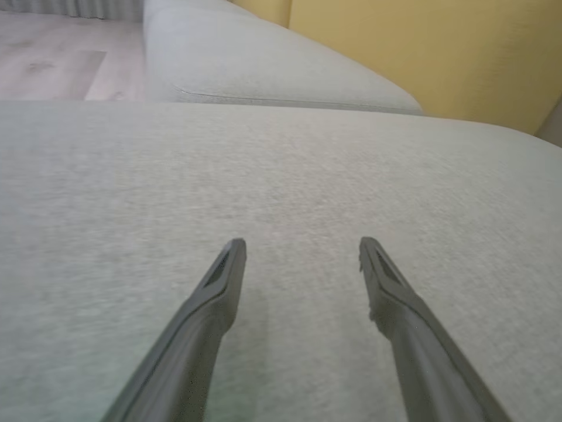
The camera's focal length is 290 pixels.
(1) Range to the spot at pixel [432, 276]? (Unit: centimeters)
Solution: 12.8 centimeters
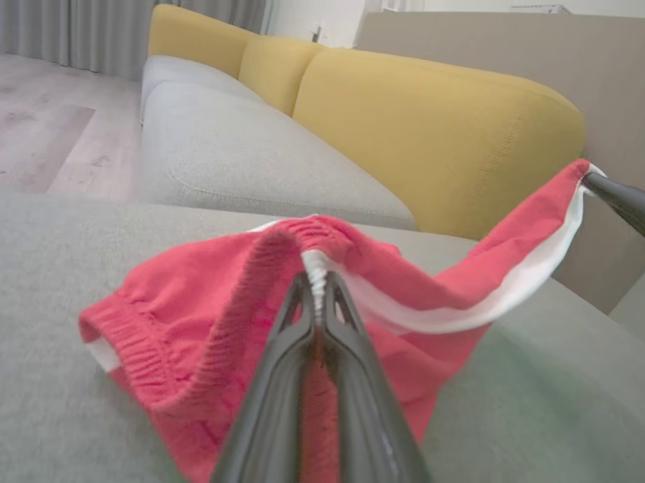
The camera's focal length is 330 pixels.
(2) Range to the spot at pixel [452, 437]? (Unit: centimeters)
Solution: 19.3 centimeters
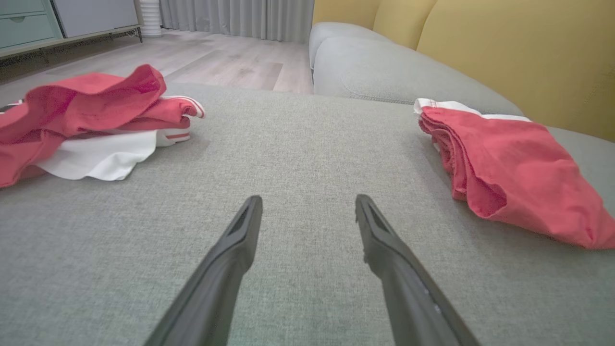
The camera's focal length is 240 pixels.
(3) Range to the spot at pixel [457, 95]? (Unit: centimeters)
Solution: 61.3 centimeters
